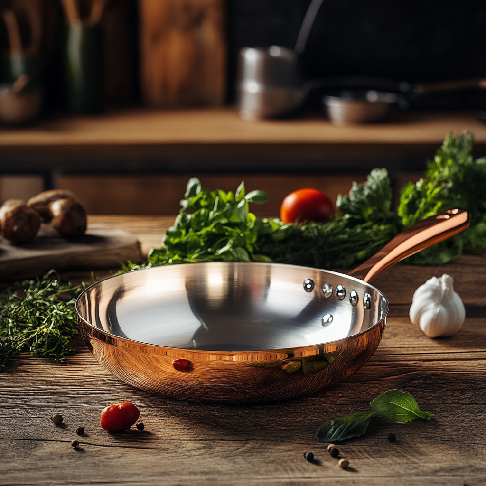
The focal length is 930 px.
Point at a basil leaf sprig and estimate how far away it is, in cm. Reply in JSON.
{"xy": [212, 228], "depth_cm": 97.4}
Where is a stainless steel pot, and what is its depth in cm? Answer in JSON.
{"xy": [245, 323], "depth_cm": 82.6}
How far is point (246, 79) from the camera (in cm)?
165.3
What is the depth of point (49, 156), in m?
1.54
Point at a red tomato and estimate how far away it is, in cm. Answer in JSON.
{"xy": [306, 206], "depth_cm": 112.6}
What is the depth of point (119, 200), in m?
1.58
